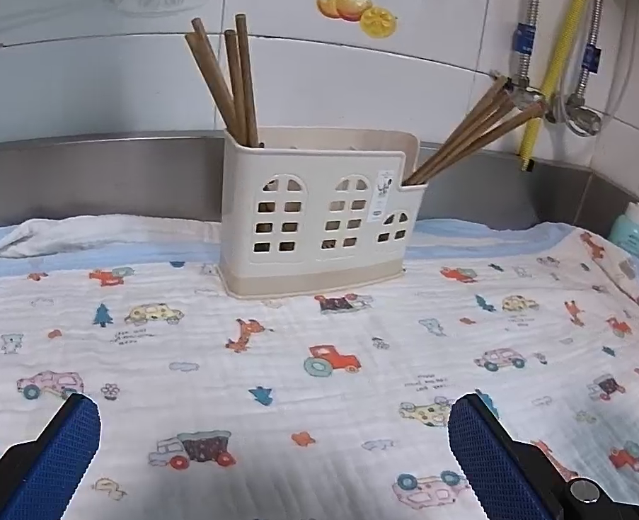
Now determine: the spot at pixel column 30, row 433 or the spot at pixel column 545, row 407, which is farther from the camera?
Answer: spot at pixel column 545, row 407
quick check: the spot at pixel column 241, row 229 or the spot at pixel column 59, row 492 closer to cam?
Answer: spot at pixel column 59, row 492
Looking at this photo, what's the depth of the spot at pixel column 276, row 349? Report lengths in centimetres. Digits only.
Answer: 34.2
